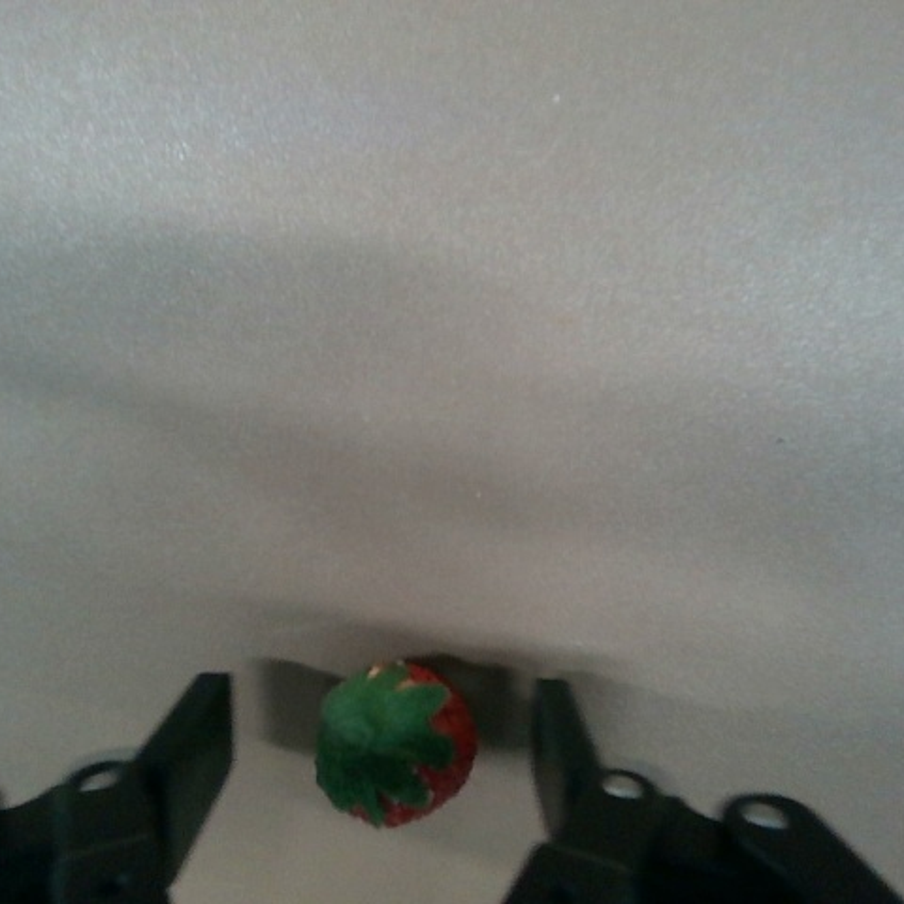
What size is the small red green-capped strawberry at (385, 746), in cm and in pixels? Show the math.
Real span ≈ 3.2 cm
Edges: (319, 780), (467, 706)
Apparent span = √((467 − 319)² + (780 − 706)²) = 165 px
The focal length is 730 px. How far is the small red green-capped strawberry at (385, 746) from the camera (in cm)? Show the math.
Depth = focal length × real span ÷ apparent span = 730 × 3.2 ÷ 165 = 14.2 cm
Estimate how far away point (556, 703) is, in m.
0.143
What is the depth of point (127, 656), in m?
0.164
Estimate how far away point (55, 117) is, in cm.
14.0
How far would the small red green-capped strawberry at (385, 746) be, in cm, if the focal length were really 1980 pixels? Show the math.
Depth = focal length × real span ÷ apparent span = 1980 × 3.2 ÷ 165 = 38.4 cm
